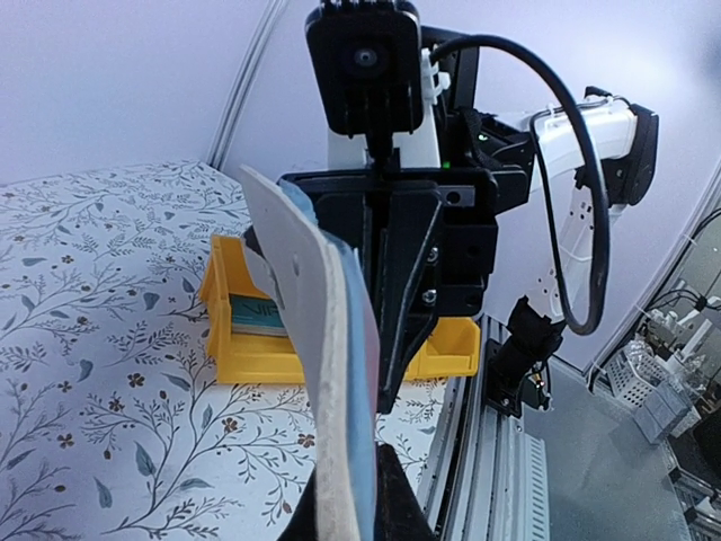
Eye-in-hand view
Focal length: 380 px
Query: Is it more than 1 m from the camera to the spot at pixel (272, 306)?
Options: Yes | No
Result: No
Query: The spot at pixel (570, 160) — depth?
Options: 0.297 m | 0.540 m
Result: 0.297 m
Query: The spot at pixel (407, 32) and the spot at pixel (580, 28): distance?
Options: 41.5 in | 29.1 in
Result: 29.1 in
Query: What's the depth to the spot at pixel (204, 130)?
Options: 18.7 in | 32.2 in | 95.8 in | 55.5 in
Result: 32.2 in
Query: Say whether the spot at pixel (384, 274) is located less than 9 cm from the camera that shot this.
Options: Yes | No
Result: No
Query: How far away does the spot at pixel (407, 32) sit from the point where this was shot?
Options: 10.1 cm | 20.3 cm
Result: 10.1 cm
